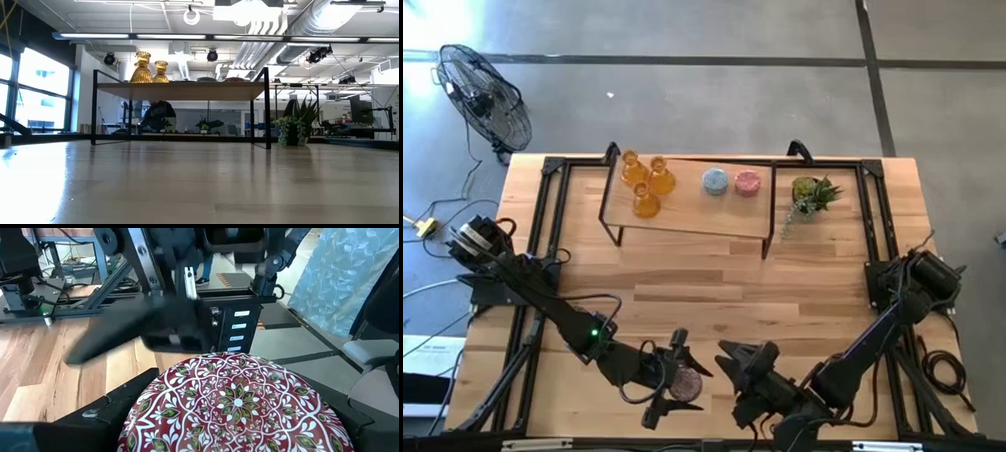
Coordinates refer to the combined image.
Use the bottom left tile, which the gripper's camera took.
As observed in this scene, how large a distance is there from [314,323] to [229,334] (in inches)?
83.29

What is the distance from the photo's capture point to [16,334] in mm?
465

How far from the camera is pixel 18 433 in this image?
0.116 feet

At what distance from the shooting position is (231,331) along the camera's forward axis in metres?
0.683

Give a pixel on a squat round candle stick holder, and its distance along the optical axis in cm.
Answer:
(235, 401), 6.6 cm

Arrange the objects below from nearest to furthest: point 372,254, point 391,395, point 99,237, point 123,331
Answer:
1. point 123,331
2. point 99,237
3. point 391,395
4. point 372,254

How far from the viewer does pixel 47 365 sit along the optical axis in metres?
0.399

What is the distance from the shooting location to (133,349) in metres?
0.455

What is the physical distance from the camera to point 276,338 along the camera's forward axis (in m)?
2.126

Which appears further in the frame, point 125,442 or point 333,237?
point 333,237

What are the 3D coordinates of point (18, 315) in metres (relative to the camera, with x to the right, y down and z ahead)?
(-0.403, -0.054, 0.488)

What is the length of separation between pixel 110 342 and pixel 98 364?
1.075 ft

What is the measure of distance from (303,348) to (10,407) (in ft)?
6.864

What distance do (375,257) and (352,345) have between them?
1520mm

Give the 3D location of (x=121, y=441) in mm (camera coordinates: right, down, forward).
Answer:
(-22, 28, 60)

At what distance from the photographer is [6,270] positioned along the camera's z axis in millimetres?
424

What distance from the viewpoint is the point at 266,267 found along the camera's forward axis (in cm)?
59.7

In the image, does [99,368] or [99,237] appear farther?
[99,368]
